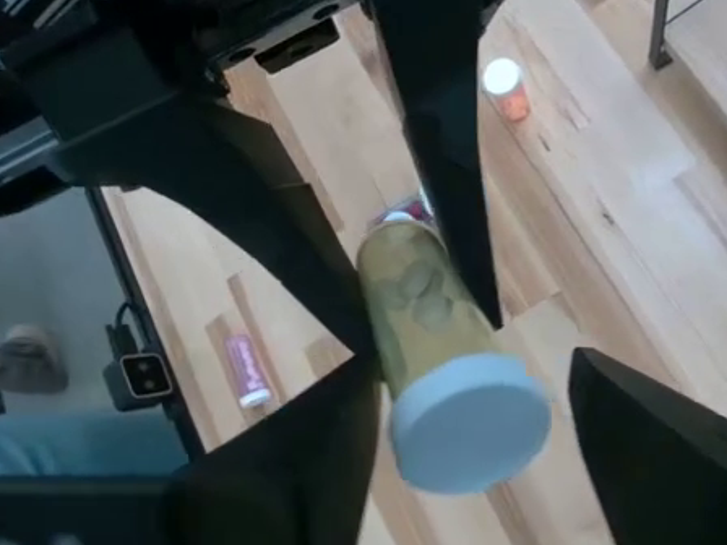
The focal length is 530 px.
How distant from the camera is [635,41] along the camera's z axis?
15.03 inches

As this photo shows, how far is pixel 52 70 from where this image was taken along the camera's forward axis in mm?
100

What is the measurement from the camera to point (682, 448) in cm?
6.1

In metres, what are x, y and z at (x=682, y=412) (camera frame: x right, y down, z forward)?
(0.045, 0.020, 0.069)

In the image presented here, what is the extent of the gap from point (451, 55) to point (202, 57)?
0.175ft

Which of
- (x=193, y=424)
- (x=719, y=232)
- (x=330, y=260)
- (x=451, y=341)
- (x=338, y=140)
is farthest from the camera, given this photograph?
(x=193, y=424)

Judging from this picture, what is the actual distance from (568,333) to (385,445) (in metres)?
0.178

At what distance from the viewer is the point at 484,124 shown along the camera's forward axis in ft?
1.411

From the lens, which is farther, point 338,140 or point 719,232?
point 338,140

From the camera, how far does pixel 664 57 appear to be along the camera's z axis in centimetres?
36.4

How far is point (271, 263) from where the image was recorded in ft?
0.373

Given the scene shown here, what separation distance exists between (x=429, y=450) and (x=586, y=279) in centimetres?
33.4

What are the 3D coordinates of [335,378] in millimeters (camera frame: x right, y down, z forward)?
(-4, 18, 90)

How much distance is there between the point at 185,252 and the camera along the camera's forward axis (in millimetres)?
557

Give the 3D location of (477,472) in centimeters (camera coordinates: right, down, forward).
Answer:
(2.1, 3.7, 9.4)

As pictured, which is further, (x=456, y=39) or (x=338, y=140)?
(x=338, y=140)

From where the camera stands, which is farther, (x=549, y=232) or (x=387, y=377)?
(x=549, y=232)

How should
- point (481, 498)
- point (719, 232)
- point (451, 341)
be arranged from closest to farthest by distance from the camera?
point (451, 341) < point (719, 232) < point (481, 498)

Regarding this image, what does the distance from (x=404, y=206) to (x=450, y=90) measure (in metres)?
0.351

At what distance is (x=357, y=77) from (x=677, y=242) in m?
0.309

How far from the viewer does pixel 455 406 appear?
0.084 m

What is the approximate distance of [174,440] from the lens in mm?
551
